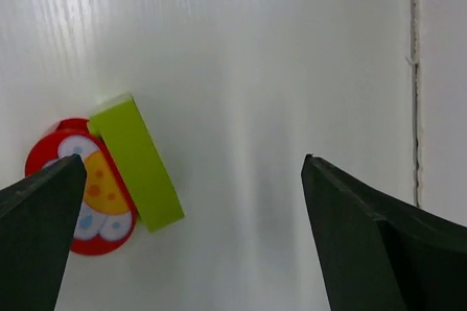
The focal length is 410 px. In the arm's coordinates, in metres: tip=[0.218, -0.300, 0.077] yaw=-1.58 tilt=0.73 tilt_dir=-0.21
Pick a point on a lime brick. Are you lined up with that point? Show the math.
Lime brick: at (136, 163)
Spot straight below the gripper: (174, 130)
Error right in the picture: about -0.020 m
Error up in the picture: about -0.008 m
Picture right, in the arm's axes = (cos(yaw), sin(yaw)) = (cos(-1.58), sin(-1.58)) = (-0.009, -1.000)
Picture up, in the arm's axes = (-sin(yaw), cos(yaw)) = (1.000, -0.009)
Move = error right * picture right + error up * picture up = -0.020 * (-0.009, -1.000) + (-0.008) * (1.000, -0.009) = (-0.008, 0.020) m
Goal = tip + move = (0.218, -0.300) + (-0.008, 0.020) = (0.210, -0.280) m
Distance to move = sqrt((-0.008)^2 + 0.020^2) = 0.022 m
Lined up (within 0.02 m)? 0.022 >= 0.02, so no
